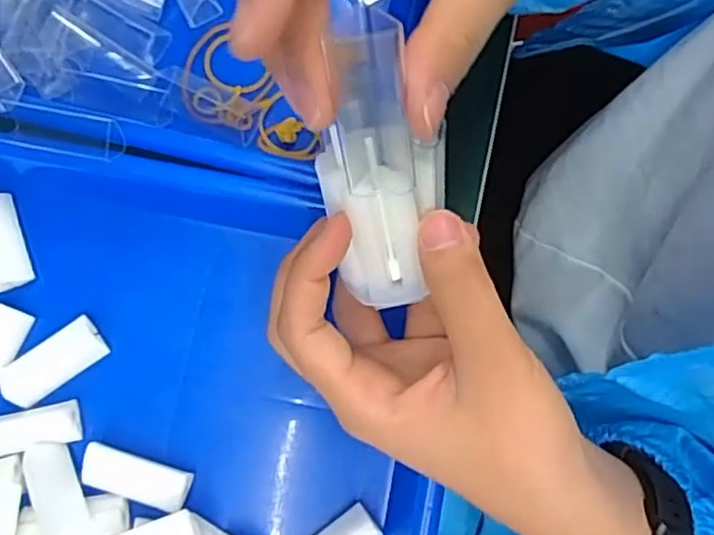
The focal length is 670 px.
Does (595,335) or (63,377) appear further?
(595,335)

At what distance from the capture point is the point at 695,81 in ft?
0.96

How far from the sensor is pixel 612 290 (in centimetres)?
36.3

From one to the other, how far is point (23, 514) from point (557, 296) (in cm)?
29.3

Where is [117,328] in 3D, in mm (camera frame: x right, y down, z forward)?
(-113, 29, 313)

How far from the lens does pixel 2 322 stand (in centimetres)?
30.4

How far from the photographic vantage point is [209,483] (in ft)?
0.98

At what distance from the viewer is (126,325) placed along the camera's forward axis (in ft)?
1.03

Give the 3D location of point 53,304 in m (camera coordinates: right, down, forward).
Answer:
(-0.144, 0.017, 0.314)

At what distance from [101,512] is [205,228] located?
0.13 meters

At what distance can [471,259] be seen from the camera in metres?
0.22

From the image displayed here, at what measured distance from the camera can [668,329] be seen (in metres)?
0.29

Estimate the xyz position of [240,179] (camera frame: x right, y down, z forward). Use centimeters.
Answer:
(-5.3, -4.0, 30.5)

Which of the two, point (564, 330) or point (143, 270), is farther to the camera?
point (564, 330)

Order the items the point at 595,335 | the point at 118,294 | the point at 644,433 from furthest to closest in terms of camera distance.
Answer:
1. the point at 595,335
2. the point at 118,294
3. the point at 644,433

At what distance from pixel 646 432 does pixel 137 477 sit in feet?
0.71

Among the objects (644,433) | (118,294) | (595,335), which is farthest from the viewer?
(595,335)

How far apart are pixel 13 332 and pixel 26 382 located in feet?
0.08

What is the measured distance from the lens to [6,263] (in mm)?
311

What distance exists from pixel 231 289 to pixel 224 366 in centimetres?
3.6

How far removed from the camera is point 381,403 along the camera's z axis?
222 millimetres

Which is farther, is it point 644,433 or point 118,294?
point 118,294

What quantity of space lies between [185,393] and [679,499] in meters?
0.21
